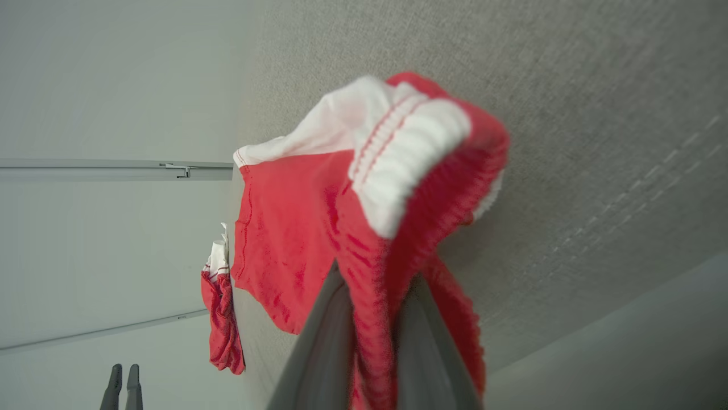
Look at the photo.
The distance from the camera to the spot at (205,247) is 1.07 metres.
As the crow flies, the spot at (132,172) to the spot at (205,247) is 0.40 metres.
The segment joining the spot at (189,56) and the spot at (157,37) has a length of 0.07 metres.
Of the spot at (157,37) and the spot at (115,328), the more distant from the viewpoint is the spot at (115,328).
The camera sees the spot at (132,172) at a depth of 0.76 metres.
